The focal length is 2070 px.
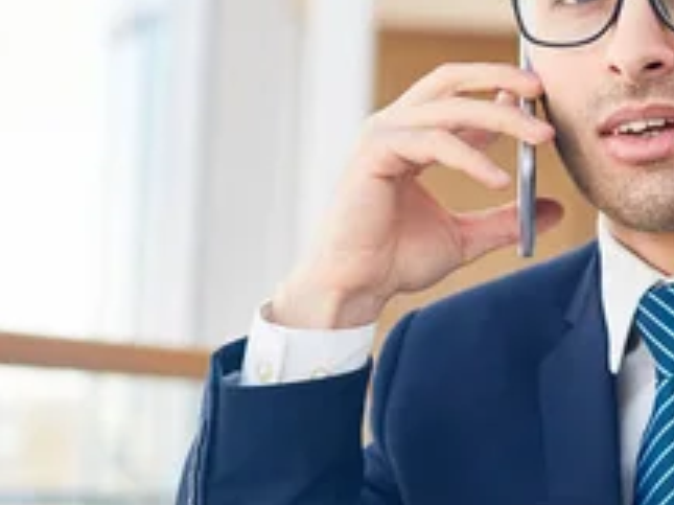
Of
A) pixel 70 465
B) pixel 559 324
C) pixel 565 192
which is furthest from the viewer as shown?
pixel 565 192

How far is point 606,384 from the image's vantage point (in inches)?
56.1

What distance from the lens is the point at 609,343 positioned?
1456 millimetres

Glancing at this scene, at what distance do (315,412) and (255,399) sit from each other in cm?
4

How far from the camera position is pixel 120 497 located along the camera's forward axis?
3.56 meters

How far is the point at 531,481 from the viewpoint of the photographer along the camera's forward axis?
1.44m

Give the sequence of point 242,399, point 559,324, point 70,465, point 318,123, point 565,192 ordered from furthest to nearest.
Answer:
point 565,192 → point 318,123 → point 70,465 → point 559,324 → point 242,399

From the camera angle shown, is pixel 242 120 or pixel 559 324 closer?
pixel 559 324

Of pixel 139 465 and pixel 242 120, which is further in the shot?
pixel 242 120

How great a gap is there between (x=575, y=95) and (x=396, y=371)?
29cm

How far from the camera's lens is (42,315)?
5.83 meters

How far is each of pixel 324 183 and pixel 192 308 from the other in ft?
1.78

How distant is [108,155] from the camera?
6.09 meters

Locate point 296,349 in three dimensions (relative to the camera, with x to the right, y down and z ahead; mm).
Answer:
(-27, 64, 1352)

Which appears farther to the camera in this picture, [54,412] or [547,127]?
[54,412]

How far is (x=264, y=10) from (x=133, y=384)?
11.2 ft

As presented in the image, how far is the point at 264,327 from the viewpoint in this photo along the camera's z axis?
4.43ft

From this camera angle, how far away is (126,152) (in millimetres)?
6143

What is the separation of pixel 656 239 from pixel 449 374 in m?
0.18

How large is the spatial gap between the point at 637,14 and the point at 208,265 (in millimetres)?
5055

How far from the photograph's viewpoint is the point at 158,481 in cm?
363

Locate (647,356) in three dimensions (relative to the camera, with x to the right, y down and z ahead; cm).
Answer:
(22, 7, 145)

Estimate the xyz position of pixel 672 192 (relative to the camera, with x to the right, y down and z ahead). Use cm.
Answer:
(23, -4, 142)
